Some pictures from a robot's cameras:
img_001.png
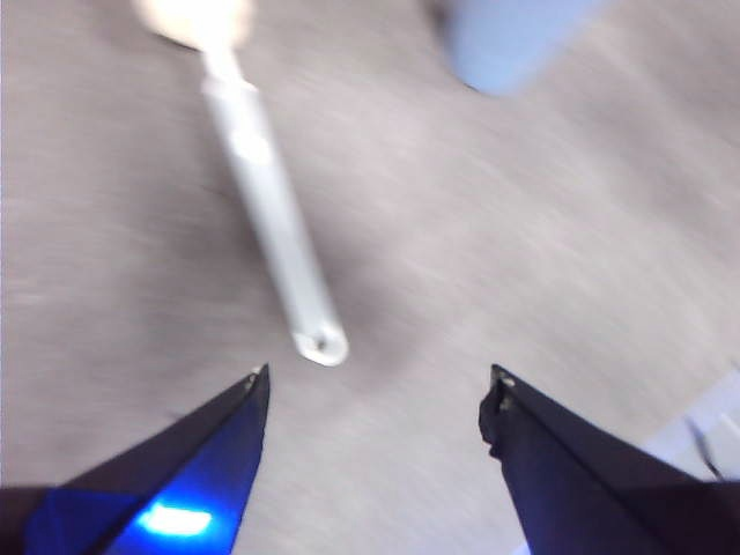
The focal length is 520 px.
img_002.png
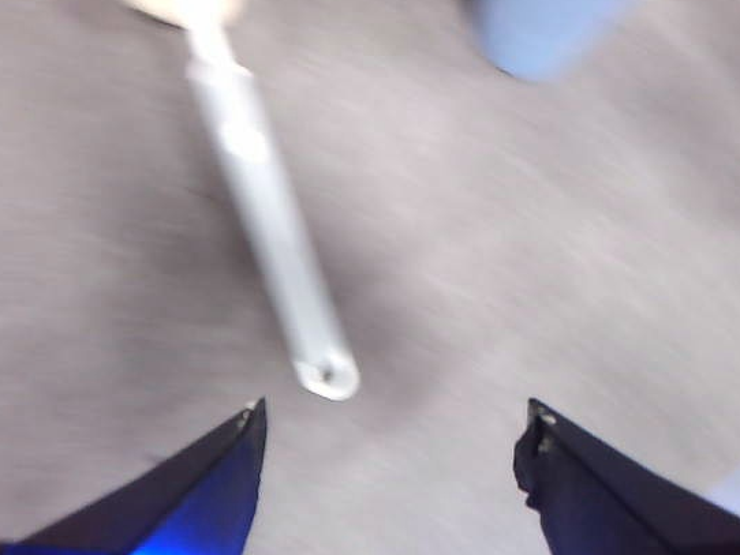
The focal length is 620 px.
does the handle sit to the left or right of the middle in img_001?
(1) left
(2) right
(1)
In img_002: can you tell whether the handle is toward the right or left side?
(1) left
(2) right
(1)
